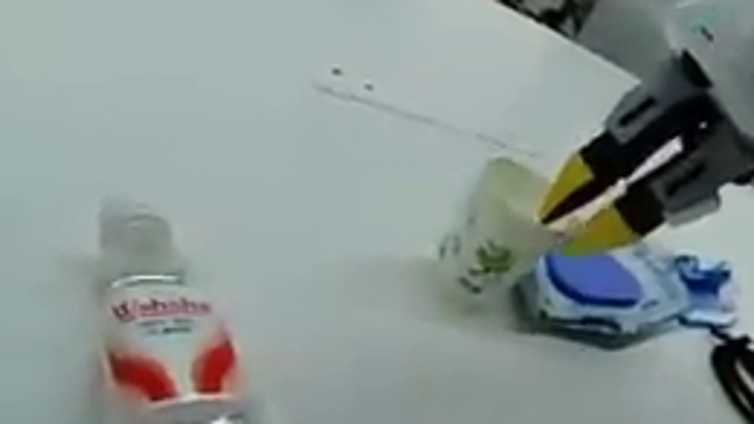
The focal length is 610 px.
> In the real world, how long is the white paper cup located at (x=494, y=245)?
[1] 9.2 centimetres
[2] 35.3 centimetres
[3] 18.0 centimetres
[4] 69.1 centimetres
1
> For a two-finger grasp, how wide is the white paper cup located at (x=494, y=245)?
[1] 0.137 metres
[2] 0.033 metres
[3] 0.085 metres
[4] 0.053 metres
4
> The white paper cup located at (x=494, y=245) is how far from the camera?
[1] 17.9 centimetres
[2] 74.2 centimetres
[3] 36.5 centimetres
3
